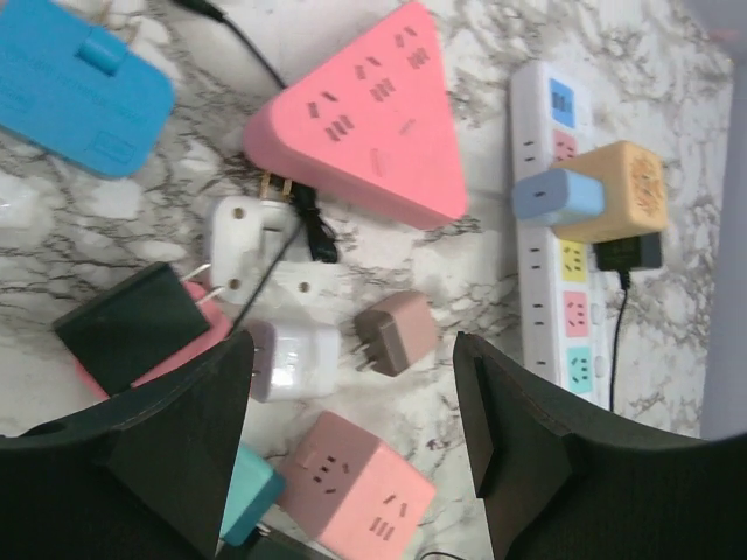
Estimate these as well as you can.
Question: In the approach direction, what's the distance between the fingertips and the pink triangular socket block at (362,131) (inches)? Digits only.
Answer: 5.2

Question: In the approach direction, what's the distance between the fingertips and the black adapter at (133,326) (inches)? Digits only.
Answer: 0.9

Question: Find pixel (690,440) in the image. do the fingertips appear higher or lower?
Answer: higher

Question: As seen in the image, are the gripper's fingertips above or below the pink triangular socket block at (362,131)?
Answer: below

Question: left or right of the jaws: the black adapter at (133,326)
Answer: left

